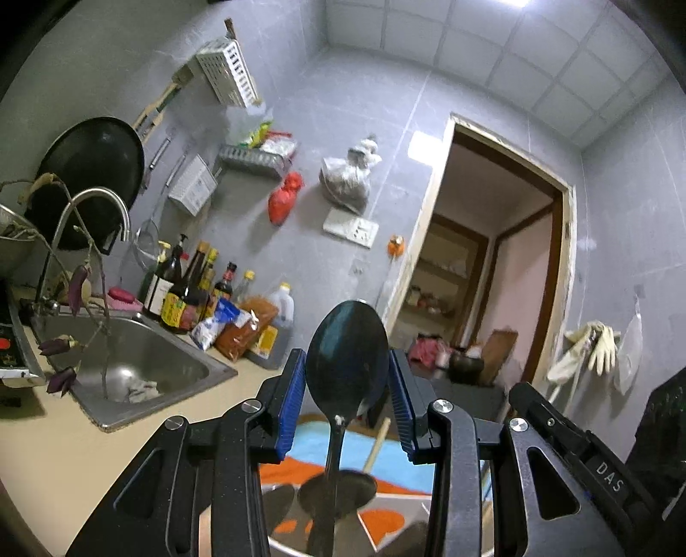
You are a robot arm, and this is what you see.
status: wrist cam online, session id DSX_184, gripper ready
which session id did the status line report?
DSX_184
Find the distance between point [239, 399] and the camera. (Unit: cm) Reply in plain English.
Seen from the camera, point [239, 399] lies at a depth of 43.9 centimeters.
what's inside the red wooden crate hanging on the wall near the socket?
No crate there, it's a red plastic bag
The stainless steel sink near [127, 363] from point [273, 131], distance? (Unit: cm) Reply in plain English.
The distance separating the stainless steel sink near [127, 363] and point [273, 131] is roughly 95.3 centimeters.
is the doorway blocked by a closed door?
No, the doorway is open and you can see into the next room.
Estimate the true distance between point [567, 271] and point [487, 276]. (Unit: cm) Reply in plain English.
Between point [567, 271] and point [487, 276], the distance is 117.8 centimeters.
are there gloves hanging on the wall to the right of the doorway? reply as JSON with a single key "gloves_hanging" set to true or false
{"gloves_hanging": true}
